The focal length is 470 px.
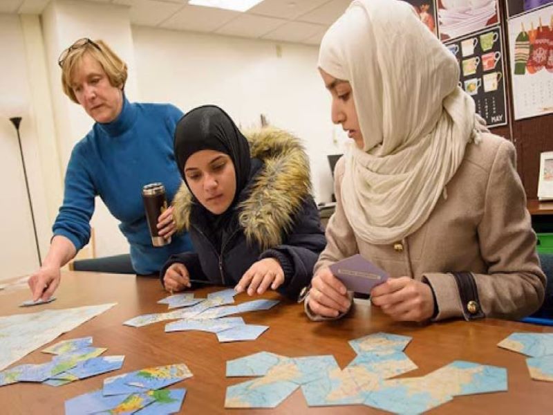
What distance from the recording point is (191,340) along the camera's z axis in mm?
1014

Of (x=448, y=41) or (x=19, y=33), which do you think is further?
(x=19, y=33)

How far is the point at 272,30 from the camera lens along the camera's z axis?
560cm

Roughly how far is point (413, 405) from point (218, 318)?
2.00 feet

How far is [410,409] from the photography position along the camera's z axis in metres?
0.62

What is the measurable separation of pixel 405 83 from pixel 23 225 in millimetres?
4271

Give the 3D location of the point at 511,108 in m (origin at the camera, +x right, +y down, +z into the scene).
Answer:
(1.37, -0.57, 2.74)

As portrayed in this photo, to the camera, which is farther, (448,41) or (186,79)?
(186,79)

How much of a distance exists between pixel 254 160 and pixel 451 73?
0.70 meters

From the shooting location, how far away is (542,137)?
2635 millimetres

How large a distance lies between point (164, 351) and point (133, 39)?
4.60m

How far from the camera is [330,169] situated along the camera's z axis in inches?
252

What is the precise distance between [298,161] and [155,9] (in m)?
3.75

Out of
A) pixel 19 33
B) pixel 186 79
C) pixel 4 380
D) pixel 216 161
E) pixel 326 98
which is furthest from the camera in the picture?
pixel 326 98

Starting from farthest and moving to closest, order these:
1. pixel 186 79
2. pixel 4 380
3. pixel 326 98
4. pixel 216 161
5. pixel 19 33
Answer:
1. pixel 326 98
2. pixel 186 79
3. pixel 19 33
4. pixel 216 161
5. pixel 4 380

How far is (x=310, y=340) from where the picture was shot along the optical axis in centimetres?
91

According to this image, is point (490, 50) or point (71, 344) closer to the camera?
point (71, 344)

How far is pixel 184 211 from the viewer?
1.52 metres

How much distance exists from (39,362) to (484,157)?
106 cm

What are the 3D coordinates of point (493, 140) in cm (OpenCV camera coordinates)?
(45, -14, 99)

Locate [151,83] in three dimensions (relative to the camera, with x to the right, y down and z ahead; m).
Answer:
(-1.34, -1.33, 5.05)

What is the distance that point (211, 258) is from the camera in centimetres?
149

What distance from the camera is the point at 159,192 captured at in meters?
1.60
